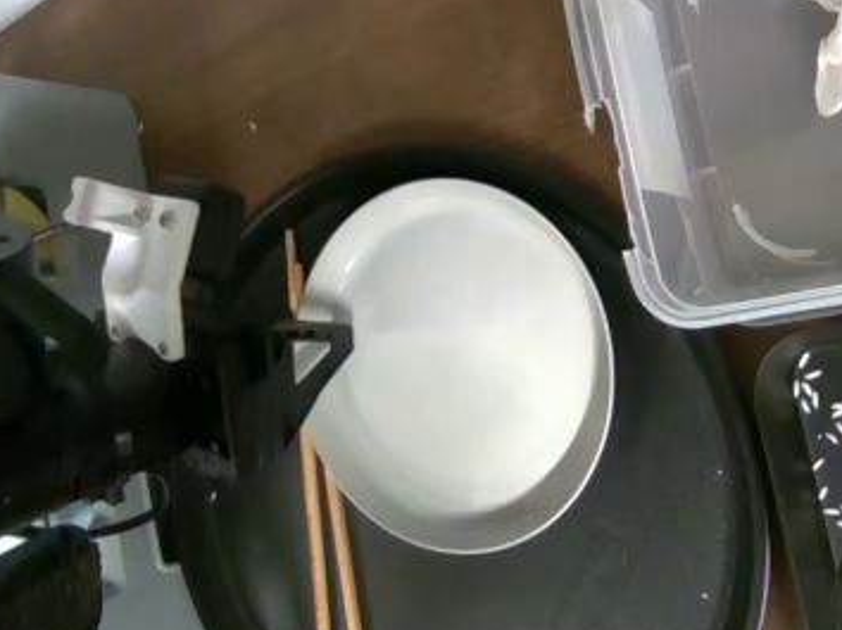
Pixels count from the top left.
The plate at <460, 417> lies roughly 307 millimetres from the fingertips.
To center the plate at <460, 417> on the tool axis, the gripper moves 3 millimetres to the left and 156 millimetres down.
